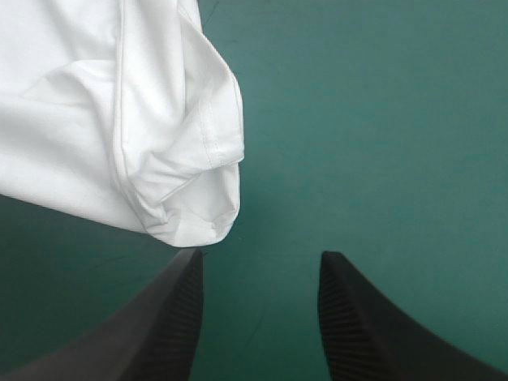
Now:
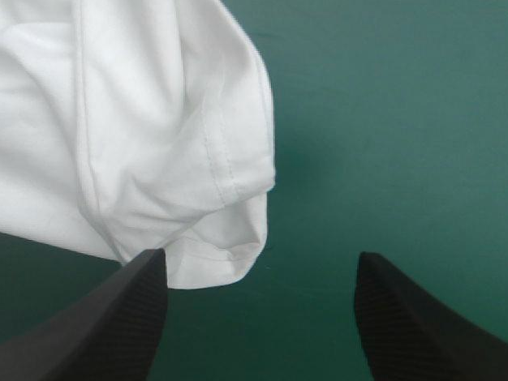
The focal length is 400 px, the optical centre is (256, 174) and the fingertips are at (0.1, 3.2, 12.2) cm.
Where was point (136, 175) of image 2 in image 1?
[153, 150]
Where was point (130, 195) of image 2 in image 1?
[149, 161]
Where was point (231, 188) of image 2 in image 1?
[216, 155]
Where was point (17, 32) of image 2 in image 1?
[77, 64]
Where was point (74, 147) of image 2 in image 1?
[111, 138]
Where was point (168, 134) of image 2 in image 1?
[173, 130]
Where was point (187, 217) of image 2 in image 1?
[187, 173]
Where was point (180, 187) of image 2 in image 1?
[183, 152]
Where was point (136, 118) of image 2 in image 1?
[153, 119]
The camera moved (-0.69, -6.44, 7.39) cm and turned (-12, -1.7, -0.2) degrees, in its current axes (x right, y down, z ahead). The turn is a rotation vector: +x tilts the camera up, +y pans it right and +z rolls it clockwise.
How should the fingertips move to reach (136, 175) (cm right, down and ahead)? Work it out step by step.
In image 1: (153, 150)
Lens distortion: small
With the camera's turn undone = (153, 150) rotated by (12, 1.7, 0.2) degrees = (162, 64)
Shift in y = 64 - 175 = -111 px
Pixels from centre = 64 - 174 = -110 px
Depth = (focal length * move down - pixels from centre * move ahead) / shift = (400 * (-6.44) - (-110) * 7.39) / (-111) = (-2576 - (-812.9)) / (-111) = -1763.1 / (-111) = 15.9 cm
Right of the camera = (x - centre x) * depth / focal length = (136 - 256) * 15.9 / 400 = -4.8 cm
Down from the camera = (y - centre y) * depth / focal length = (175 - 174) * 15.9 / 400 = 0.0 cm
From the fingertips = (right, down, depth) - fingertips = (-4.8, 0.0, 15.9) - (0.1, 3.2, 12.2) = (-4.9, -3.2, 3.7) cm
Between the fingers? no
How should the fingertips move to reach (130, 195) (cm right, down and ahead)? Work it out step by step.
In image 1: (149, 161)
Lens distortion: small
With the camera's turn undone = (149, 161) rotated by (12, 1.7, 0.2) degrees = (159, 75)
Shift in y = 75 - 195 = -120 px
Pixels from centre = 75 - 174 = -99 px
Depth = (focal length * move down - pixels from centre * move ahead) / shift = (400 * (-6.44) - (-99) * 7.39) / (-120) = (-2576 - (-731.61)) / (-120) = -1844.39 / (-120) = 15.4 cm
Right of the camera = (x - centre x) * depth / focal length = (130 - 256) * 15.4 / 400 = -4.9 cm
Down from the camera = (y - centre y) * depth / focal length = (195 - 174) * 15.4 / 400 = 0.8 cm
From the fingertips = (right, down, depth) - fingertips = (-4.9, 0.8, 15.4) - (0.1, 3.2, 12.2) = (-5.0, -2.4, 3.2) cm
Between the fingers? no
